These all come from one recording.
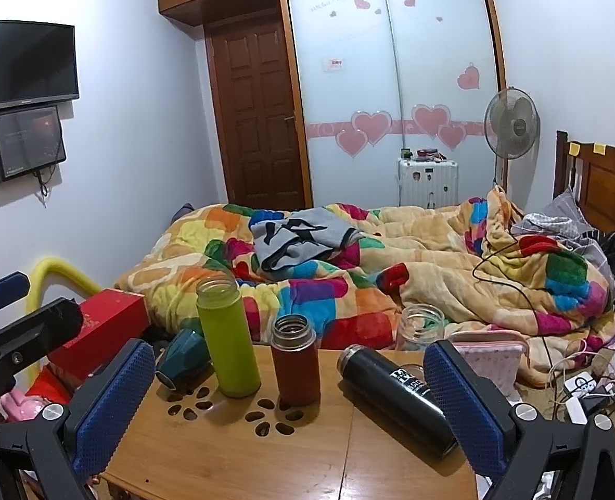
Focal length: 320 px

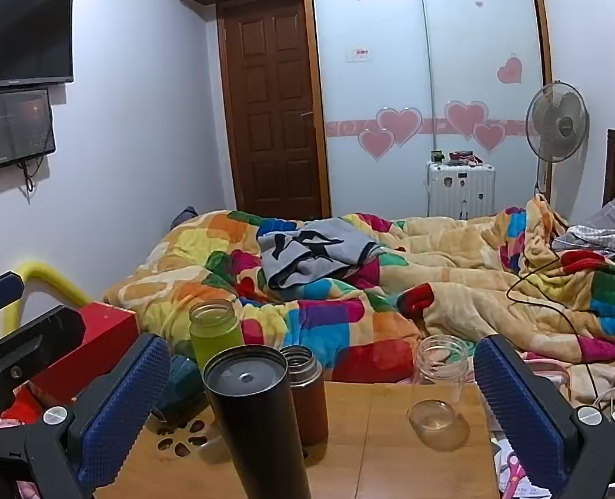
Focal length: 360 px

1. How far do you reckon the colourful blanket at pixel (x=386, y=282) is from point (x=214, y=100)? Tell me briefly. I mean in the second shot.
Best guess: 101.6 inches.
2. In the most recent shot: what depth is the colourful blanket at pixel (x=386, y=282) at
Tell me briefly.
Around 37.1 inches.
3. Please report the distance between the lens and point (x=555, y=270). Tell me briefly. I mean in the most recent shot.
It's roughly 29.6 inches from the lens.
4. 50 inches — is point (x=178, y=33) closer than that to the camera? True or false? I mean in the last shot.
False.
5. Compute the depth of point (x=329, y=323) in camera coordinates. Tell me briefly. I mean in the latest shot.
Approximately 29.4 inches.
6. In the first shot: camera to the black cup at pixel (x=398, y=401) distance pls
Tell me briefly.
Close to 14.0 inches.
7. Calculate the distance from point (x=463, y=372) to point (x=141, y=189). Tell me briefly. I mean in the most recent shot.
Straight line: 82.0 inches.
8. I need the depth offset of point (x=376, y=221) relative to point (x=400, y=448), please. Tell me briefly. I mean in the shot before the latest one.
by 38.6 inches
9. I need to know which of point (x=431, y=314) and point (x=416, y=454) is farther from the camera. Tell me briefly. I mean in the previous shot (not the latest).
The more distant is point (x=431, y=314).
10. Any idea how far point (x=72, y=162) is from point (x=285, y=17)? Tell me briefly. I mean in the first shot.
Straight line: 66.0 inches.
